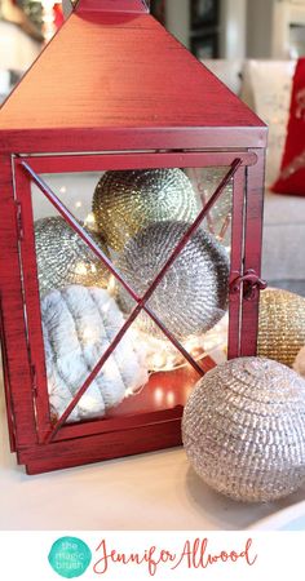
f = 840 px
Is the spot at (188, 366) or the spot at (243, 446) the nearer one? spot at (243, 446)
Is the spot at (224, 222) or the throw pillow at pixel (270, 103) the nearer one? spot at (224, 222)
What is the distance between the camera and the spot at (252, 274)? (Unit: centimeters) 87.5
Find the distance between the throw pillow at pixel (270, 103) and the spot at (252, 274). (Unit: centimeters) 156.3
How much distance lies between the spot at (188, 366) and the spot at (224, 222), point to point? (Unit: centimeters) 17.2
